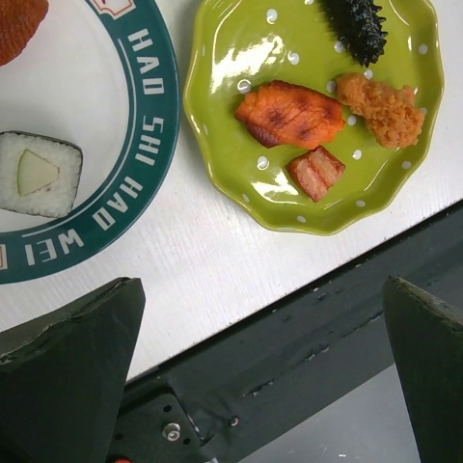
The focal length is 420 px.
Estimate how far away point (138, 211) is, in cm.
24.8
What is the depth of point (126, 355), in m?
0.134
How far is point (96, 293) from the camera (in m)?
0.122
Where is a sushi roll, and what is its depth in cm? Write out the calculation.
Position in the image: (36, 161)
Edge pixels: (27, 214), (42, 136)
Size in pixels = √((42 − 27)² + (214 − 136)²) = 79 px
Physical size ≈ 4.1 cm
Depth = focal length × physical size ÷ size in pixels = 420 × 4.1 ÷ 79 = 21.8 cm
